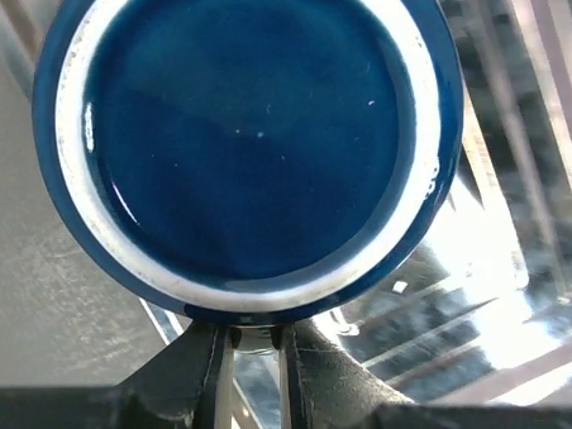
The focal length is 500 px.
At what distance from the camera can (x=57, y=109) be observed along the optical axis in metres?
0.088

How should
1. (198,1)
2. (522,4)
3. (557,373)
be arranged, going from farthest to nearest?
1. (557,373)
2. (522,4)
3. (198,1)

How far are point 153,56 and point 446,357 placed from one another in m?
0.262

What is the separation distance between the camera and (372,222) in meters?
0.098

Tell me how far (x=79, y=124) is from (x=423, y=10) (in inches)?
2.52

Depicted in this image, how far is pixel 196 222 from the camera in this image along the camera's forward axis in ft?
0.318

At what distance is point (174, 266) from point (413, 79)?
0.057 m

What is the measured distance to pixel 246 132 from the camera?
9.3cm

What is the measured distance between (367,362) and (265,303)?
205 mm

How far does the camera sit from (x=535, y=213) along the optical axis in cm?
28.2

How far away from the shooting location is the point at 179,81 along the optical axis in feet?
0.300

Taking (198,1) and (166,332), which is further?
(166,332)

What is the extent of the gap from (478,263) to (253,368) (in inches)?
5.54

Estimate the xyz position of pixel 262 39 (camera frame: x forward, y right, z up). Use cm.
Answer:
(9.0, -0.4, 3.1)

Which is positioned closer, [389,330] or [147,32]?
[147,32]

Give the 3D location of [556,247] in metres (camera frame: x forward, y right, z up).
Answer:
(0.288, 0.153, -0.019)

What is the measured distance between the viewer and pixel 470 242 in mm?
281

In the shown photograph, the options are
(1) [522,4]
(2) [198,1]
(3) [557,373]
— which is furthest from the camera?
(3) [557,373]

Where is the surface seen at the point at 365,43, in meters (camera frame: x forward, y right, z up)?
(0.090, 0.014, 0.030)

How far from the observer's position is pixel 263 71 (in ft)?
0.299

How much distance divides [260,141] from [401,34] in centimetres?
3.1

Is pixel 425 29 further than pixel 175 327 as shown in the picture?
No

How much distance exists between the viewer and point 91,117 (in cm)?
9.0
